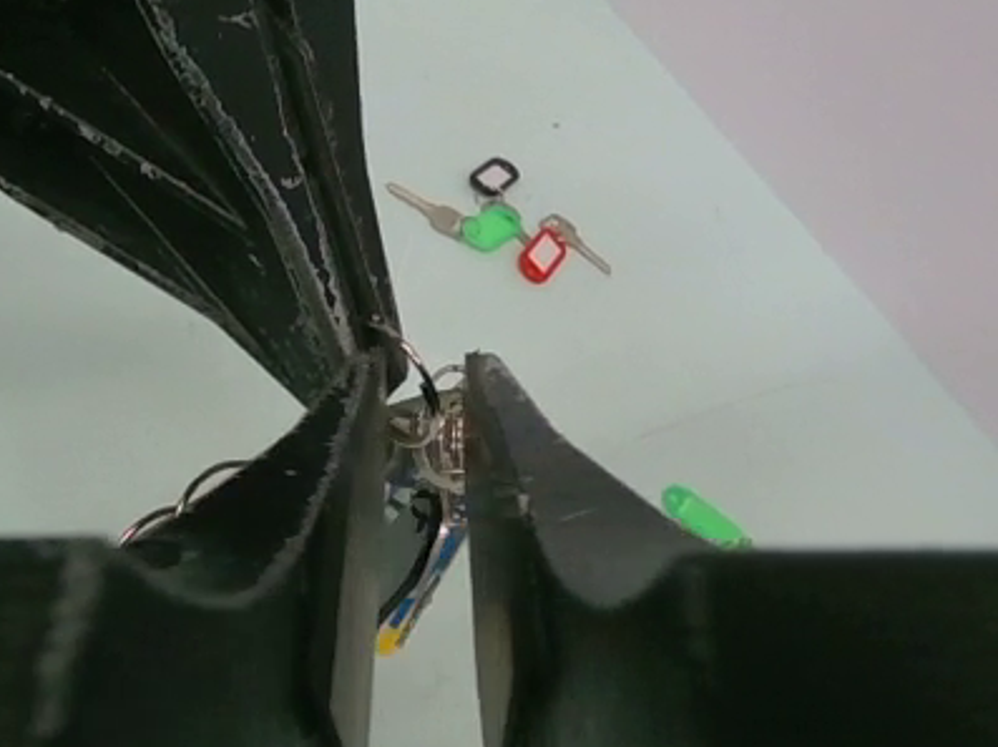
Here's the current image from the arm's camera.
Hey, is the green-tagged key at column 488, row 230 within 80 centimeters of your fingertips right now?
yes
